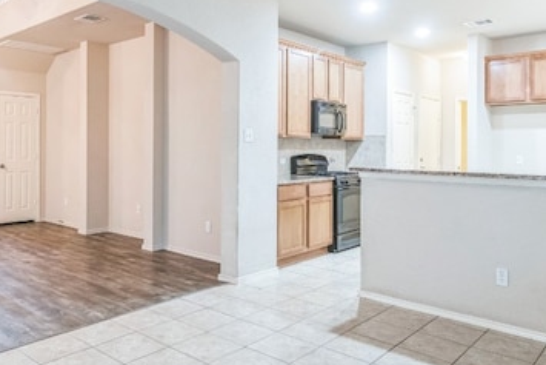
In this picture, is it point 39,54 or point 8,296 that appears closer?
point 8,296

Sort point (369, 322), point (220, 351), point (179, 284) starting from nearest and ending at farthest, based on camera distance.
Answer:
point (220, 351), point (369, 322), point (179, 284)

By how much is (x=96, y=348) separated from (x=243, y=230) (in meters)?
1.88

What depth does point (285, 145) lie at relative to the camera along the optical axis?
5.98 m

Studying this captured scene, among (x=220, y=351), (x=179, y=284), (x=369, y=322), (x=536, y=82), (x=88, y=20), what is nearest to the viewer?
(x=220, y=351)

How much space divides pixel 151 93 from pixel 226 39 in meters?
1.77

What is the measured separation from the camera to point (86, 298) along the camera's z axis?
13.1 ft

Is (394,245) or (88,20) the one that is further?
(88,20)

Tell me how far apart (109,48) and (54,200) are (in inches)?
110

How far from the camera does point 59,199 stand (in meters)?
7.64

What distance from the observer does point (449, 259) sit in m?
3.85

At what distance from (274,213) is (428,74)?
463 cm

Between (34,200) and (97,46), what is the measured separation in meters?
2.94

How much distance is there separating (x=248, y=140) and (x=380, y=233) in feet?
4.81

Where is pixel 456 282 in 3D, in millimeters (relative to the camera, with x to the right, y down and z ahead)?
(1355, 738, 3835)

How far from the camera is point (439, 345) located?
335cm

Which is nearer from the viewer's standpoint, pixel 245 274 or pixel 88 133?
pixel 245 274

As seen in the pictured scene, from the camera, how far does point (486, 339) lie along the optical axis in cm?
348

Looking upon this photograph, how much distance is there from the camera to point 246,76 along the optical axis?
179 inches

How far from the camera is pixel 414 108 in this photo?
7.88 m

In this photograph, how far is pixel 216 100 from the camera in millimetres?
5269

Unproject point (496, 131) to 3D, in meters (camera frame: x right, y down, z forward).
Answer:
(3.03, -0.72, 6.90)

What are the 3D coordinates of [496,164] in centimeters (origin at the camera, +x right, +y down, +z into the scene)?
(305, -28, 698)
